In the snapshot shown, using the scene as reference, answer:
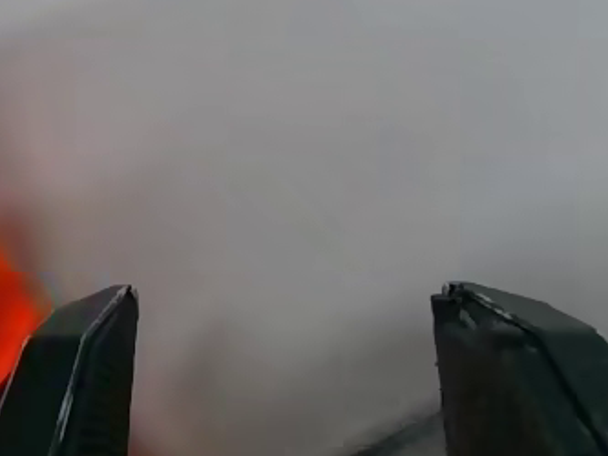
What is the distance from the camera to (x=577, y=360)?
7.5 centimetres

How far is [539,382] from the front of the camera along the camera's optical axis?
0.073 m

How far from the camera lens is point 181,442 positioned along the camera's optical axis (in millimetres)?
113

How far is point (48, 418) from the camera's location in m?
0.065

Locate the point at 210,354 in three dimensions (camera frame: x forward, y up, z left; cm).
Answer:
(12.3, -2.2, 1.6)

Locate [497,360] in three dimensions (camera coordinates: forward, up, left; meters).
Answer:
(0.079, -0.014, -0.020)

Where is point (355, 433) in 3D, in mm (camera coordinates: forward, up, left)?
(111, -31, -8)

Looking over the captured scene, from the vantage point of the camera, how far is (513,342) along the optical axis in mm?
80

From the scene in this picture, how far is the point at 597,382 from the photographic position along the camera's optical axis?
72mm

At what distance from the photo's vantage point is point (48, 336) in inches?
2.95

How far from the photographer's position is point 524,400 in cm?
7.2

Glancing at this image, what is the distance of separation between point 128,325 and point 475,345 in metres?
0.048

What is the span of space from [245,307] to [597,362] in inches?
2.65

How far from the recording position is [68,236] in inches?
5.85
